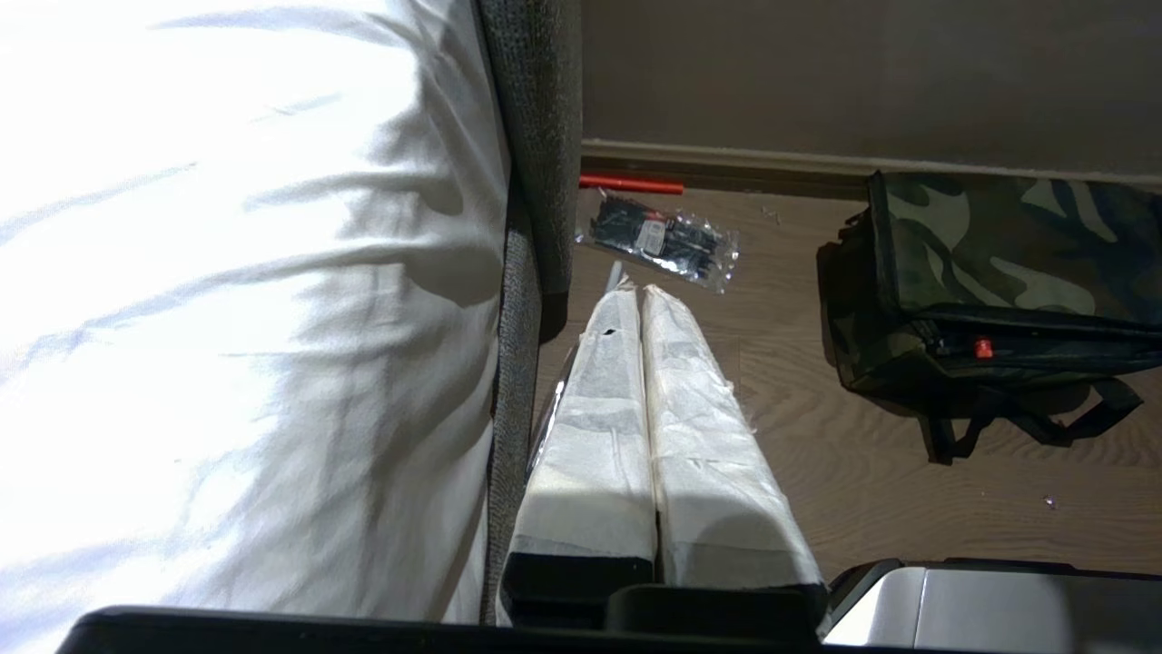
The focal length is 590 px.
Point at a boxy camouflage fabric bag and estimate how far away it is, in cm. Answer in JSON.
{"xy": [1008, 235], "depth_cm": 64.7}
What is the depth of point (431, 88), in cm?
25.2
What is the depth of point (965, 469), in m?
0.731
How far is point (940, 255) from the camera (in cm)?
63.5
